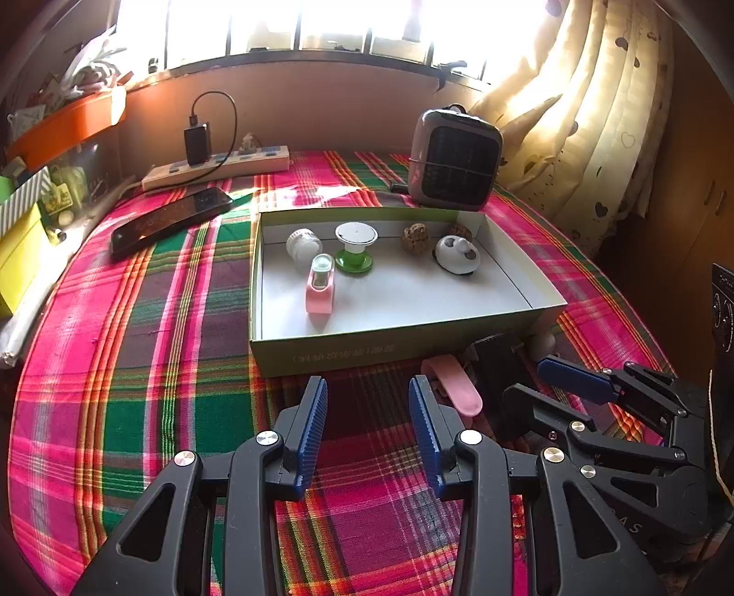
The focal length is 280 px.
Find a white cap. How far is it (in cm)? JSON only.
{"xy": [302, 242], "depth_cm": 21.6}
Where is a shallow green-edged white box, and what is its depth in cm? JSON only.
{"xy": [399, 350], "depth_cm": 16.9}
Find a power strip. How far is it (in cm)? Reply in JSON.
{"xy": [215, 169], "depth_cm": 34.7}
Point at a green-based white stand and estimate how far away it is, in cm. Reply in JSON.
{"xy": [354, 245], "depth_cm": 21.2}
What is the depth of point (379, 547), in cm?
10.4
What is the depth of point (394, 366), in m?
0.180
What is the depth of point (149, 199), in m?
0.315
